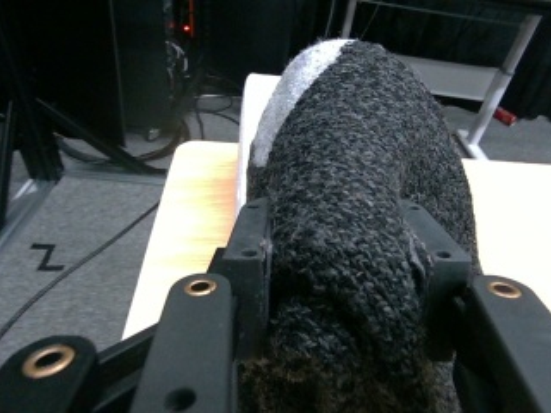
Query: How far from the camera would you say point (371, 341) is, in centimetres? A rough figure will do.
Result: 7 cm
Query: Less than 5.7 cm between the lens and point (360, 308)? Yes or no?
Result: no
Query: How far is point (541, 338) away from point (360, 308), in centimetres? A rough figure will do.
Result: 3 cm
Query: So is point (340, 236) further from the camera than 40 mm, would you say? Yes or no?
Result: yes
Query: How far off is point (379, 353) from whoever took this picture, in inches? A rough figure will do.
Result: 3 in
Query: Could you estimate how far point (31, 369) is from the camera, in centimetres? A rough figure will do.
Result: 6 cm
